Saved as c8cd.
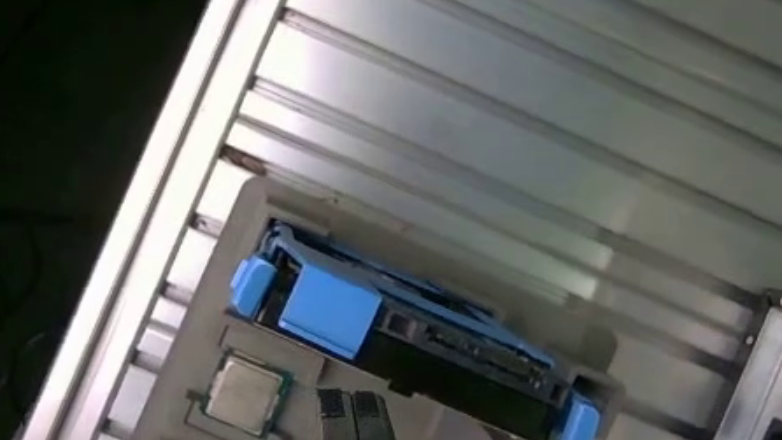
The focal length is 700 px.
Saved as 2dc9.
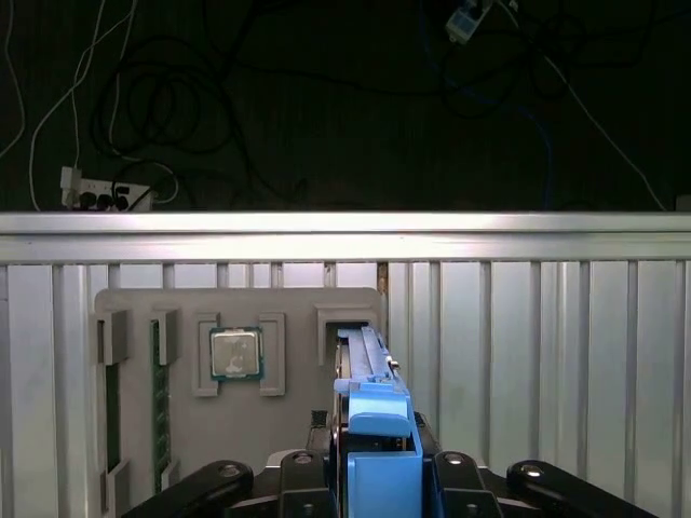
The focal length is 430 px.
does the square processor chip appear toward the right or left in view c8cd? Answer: Left.
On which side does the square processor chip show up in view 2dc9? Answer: Left.
